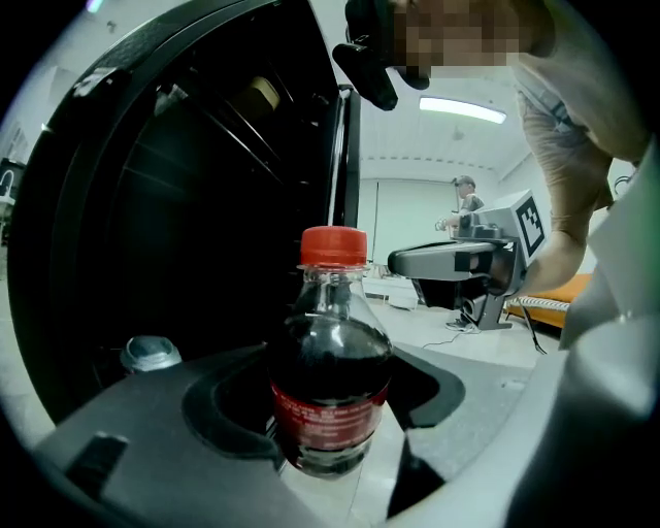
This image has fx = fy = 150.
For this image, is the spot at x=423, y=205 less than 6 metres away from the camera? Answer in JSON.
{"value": true}

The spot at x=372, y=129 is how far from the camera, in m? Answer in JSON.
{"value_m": 2.11}

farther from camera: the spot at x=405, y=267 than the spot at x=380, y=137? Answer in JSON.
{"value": false}

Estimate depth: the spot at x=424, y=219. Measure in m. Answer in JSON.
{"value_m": 2.86}

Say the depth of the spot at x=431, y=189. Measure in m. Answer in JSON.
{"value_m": 2.80}

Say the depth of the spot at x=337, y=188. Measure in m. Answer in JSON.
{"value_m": 0.32}

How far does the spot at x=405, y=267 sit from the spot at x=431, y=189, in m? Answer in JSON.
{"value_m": 3.79}

